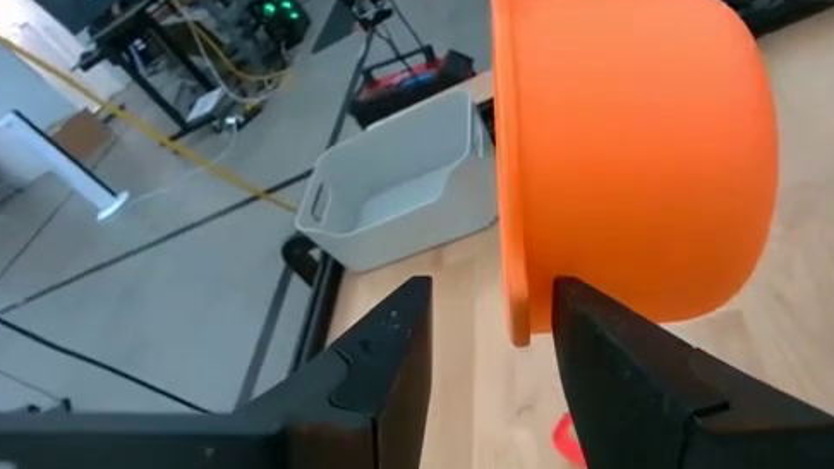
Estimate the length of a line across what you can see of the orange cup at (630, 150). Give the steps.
Real span ≈ 6.2 cm
Endpoints: (498, 156), (776, 144)
Span in the image = √((776 − 498)² + (156 − 144)²) = 278 px
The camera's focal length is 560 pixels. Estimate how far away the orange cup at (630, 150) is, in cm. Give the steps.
Distance = focal length × real span ÷ span in the image = 560 × 6.2 ÷ 278 = 12.5 cm
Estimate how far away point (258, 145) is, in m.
3.559
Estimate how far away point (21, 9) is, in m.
4.307
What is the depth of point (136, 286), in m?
2.994
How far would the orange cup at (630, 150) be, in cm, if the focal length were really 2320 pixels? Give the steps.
Distance = focal length × real span ÷ span in the image = 2320 × 6.2 ÷ 278 = 51.7 cm
